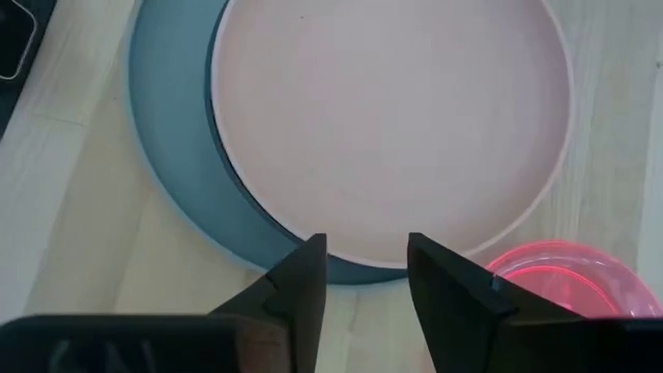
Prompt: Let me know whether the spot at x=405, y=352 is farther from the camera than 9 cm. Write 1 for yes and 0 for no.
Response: 1

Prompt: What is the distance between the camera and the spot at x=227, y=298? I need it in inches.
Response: Approx. 7.8 in

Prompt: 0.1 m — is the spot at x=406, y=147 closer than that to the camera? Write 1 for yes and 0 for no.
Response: 0

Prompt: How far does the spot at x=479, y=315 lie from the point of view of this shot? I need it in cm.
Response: Approx. 6.3 cm

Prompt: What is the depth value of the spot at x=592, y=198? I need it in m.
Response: Approx. 0.232 m

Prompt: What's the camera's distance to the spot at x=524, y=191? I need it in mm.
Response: Approx. 210 mm

